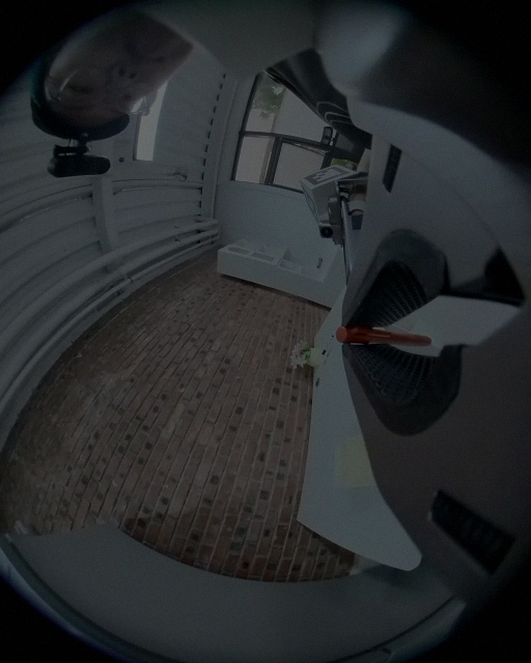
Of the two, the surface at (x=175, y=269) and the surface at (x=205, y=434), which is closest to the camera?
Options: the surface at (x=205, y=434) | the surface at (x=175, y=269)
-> the surface at (x=205, y=434)
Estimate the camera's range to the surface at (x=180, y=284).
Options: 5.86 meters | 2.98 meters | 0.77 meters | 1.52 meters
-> 1.52 meters
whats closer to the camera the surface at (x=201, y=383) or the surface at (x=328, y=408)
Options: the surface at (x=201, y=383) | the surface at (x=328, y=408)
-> the surface at (x=328, y=408)
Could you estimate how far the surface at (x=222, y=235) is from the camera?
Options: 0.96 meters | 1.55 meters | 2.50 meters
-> 2.50 meters
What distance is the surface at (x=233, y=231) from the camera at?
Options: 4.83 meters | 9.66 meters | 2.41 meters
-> 2.41 meters
